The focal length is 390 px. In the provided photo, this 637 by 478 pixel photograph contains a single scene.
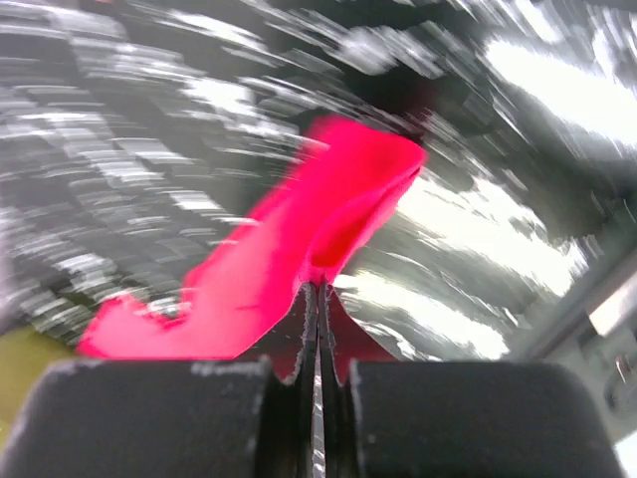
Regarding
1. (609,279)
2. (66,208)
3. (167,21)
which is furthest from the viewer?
(66,208)

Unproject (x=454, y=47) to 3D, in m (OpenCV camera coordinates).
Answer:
(0.099, -0.148, 0.291)

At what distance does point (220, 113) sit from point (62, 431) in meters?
0.394

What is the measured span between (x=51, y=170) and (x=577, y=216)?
2.012 ft

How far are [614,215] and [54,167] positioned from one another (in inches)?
24.80

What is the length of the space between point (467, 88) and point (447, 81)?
1.6 centimetres

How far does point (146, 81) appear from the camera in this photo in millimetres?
401

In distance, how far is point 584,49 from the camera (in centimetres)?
26.5

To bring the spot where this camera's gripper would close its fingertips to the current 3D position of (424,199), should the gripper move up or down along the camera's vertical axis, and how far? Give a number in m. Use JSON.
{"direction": "up", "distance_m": 0.059}

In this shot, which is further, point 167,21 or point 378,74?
point 167,21

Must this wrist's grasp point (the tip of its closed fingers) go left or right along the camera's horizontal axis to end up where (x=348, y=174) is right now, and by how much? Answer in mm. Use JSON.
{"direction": "right", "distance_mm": 26}

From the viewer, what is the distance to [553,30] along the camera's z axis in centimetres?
26.6

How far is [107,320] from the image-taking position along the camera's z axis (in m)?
0.634

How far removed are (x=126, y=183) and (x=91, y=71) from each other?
0.129 m

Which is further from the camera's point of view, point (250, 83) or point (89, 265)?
point (89, 265)

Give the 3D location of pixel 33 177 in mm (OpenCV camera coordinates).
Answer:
(-405, -92, 539)

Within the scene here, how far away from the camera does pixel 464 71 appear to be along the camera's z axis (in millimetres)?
297

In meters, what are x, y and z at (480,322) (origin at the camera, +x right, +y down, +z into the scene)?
(0.159, 0.080, 0.392)

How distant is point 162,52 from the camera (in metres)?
0.380

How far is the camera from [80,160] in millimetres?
490

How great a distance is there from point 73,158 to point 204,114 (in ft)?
0.731

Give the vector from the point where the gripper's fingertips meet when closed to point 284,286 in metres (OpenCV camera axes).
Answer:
(-0.042, 0.030, 0.301)

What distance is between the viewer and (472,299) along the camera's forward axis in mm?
384

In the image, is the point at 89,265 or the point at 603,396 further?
the point at 89,265

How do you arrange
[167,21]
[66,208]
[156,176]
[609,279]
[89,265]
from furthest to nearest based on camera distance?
[89,265] > [66,208] > [156,176] > [167,21] > [609,279]

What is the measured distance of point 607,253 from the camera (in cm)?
32.0

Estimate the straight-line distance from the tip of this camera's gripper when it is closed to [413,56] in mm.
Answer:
239
